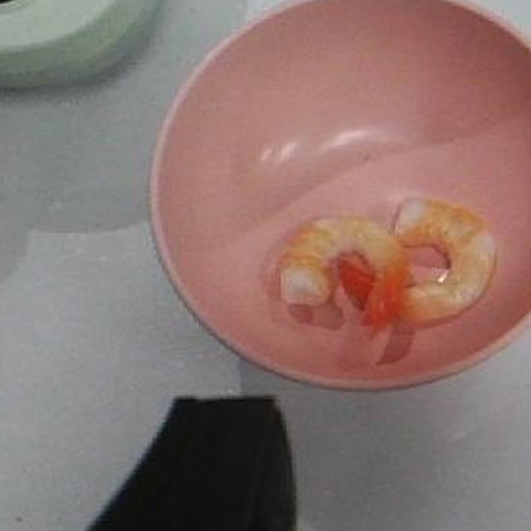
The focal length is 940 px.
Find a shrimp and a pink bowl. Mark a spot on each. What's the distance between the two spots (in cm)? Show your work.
Shrimp: pixel (428, 222), depth ~ 32.6 cm
Pink bowl: pixel (356, 102), depth ~ 33.7 cm
Offset across the image ~ 5.0 cm
Depth offset = 33.7 - 32.6 = 1.1 cm
Straight-line distance = sqrt(offset across the image**2 + depth offset**2) = sqrt(5.0**2 + 1.1**2) = 5.1 cm
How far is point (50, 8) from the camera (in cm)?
31.4
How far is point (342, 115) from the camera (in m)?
0.338
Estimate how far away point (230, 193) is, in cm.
31.9
